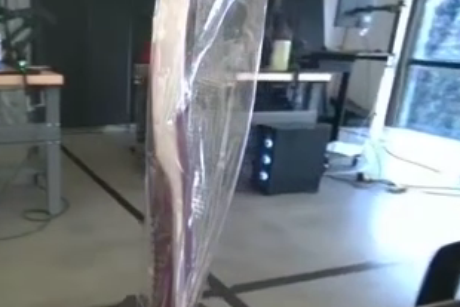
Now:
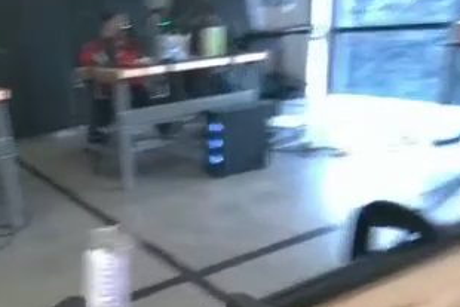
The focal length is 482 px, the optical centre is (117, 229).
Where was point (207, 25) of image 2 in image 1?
[276, 38]
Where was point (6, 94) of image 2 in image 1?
[59, 79]
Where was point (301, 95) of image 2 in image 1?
[365, 124]
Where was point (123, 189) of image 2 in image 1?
hidden
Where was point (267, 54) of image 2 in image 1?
[332, 76]
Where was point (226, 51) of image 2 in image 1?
[288, 67]
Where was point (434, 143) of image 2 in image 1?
out of view
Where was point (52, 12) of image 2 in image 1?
[120, 6]
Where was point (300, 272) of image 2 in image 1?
[337, 305]
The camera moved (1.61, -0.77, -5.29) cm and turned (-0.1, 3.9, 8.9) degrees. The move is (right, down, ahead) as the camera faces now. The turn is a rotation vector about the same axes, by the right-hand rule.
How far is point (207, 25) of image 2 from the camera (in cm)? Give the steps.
Match in image 1: (276, 38)
Lens distortion: small
Without the rotation = (276, 38) rotated by (0.1, -3.9, -8.9) degrees = (210, 21)
Disparity in y = 21 - 25 = -4 px, too small to triangulate
Depth by eye ≈ 348.6 cm
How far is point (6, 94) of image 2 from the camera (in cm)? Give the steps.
Match in image 1: (59, 79)
Lens distortion: small
Without the rotation = (59, 79) rotated by (0.1, -3.9, -8.9) degrees = (2, 90)
Disparity in x = 2 - 6 = -4 px, too small to triangulate
Depth by eye ≈ 270.0 cm
